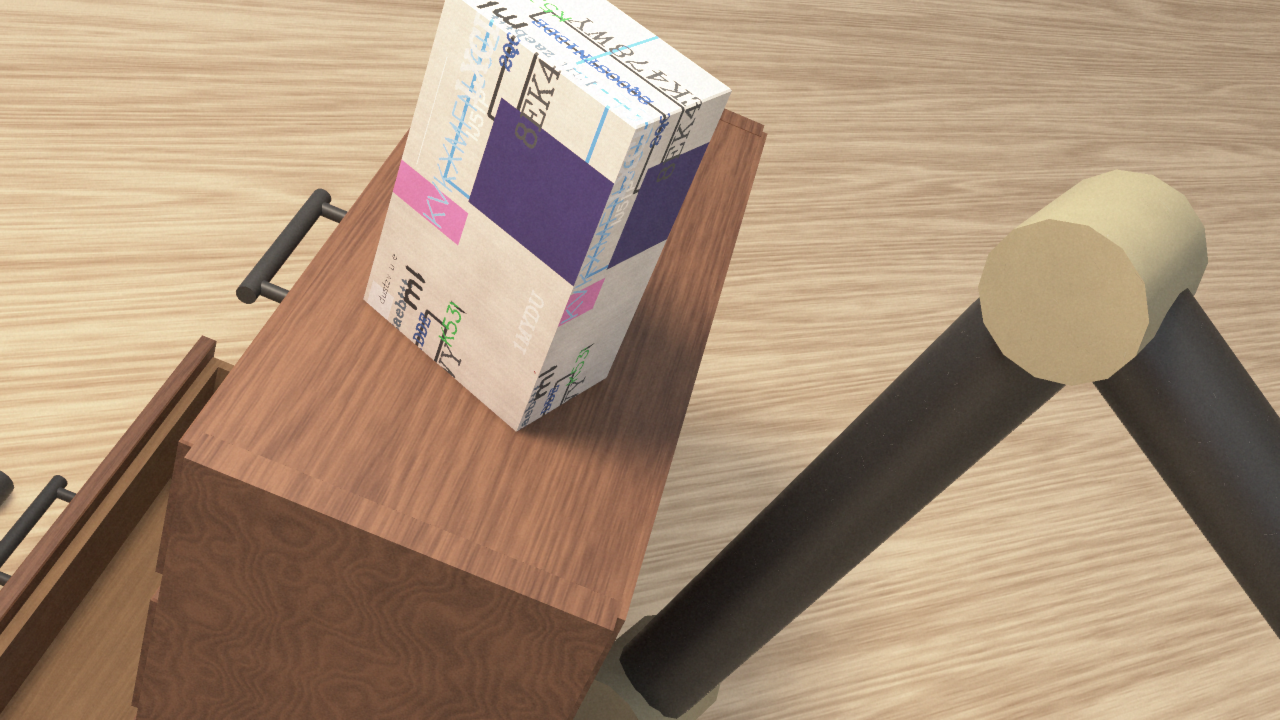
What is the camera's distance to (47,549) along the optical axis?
34.89 inches

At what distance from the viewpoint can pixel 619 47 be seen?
55.4 centimetres

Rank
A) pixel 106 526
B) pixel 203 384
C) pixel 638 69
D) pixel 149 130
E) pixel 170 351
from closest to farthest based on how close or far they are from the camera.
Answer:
1. pixel 638 69
2. pixel 106 526
3. pixel 203 384
4. pixel 170 351
5. pixel 149 130

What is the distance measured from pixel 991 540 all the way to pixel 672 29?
2.990 ft

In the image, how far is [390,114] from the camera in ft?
5.13

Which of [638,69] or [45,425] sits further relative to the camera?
[45,425]

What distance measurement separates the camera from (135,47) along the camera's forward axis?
4.904ft

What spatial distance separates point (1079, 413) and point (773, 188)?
0.45 metres

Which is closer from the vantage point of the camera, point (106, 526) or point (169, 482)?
point (106, 526)

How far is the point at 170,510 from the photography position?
1.963 feet

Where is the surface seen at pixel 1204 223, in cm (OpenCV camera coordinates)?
(83.0, -20.1, 206.2)

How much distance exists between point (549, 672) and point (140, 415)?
53.2cm

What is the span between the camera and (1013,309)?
0.59m

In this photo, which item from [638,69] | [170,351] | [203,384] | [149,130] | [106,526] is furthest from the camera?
[149,130]

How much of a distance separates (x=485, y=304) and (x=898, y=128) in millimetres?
1457

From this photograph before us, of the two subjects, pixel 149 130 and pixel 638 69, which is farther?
pixel 149 130

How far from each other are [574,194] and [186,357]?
1.956ft

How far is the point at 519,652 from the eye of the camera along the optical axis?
0.57m

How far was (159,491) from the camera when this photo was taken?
41.40 inches

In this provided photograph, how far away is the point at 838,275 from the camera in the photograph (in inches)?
64.03

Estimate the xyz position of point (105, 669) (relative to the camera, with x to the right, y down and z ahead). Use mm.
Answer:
(-356, 206, 934)

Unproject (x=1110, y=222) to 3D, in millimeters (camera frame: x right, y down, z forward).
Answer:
(191, -56, 568)

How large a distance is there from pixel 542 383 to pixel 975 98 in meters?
1.66
